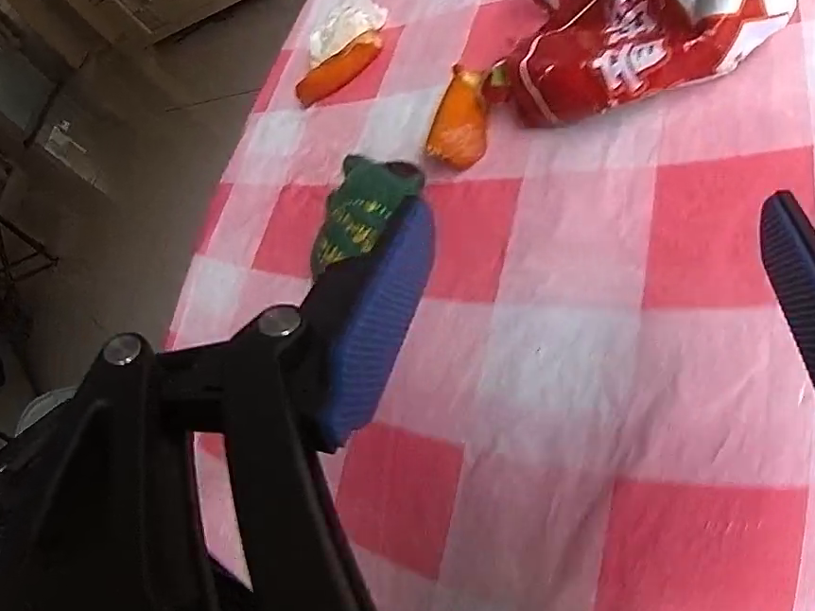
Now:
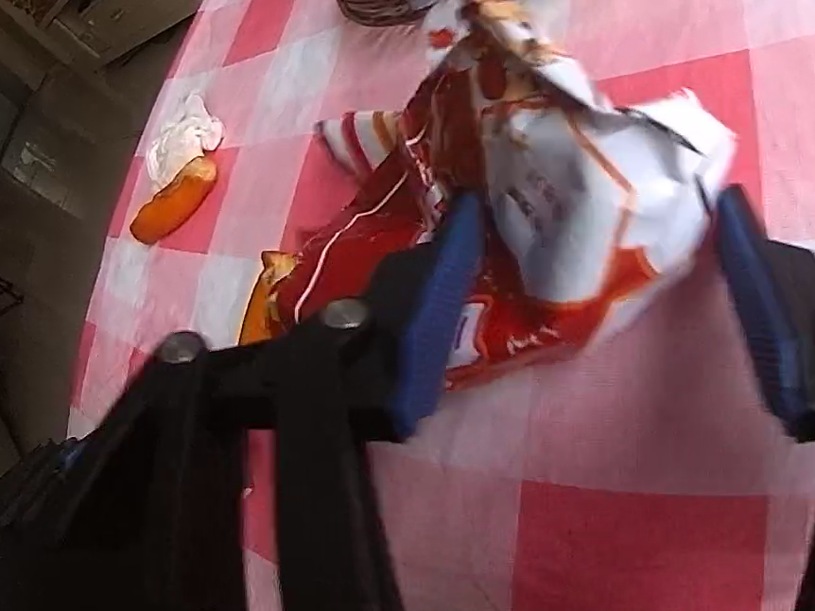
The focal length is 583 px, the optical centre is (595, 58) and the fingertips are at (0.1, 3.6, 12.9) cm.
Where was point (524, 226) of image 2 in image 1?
out of view
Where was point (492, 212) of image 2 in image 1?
out of view
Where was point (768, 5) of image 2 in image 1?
out of view
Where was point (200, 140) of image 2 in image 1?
[368, 21]
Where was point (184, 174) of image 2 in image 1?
[354, 43]
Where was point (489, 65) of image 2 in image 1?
out of view
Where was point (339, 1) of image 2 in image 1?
out of view
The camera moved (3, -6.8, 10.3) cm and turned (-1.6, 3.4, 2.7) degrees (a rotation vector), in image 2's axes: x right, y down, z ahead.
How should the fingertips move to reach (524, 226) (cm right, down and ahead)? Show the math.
Match in image 1: out of view, so can't triangulate
Estimated depth ≈ 10.5 cm
Right of the camera = (x − centre x) × depth ÷ focal length = (524 − 595) × 10.5 ÷ 583 = -1.3 cm
Down from the camera = (y − centre y) × depth ÷ focal length = (226 − 58) × 10.5 ÷ 583 = 3.0 cm
Offset = (right, down, depth) − fingertips = (-1.3, 3.0, 10.5) − (0.1, 3.6, 12.9) = (-1.4, -0.6, -2.4) cm
Would closing now pinch that exact spot? maybe
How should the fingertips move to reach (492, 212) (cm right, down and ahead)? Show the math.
Match in image 1: out of view, so can't triangulate
Estimated depth ≈ 11.3 cm
Right of the camera ≈ -2.1 cm
Down from the camera ≈ 3.1 cm
Offset = (right, down, depth) − fingertips = (-2.1, 3.1, 11.3) − (0.1, 3.6, 12.9) = (-2.2, -0.5, -1.6) cm
Would closing now pinch that exact spot? maybe
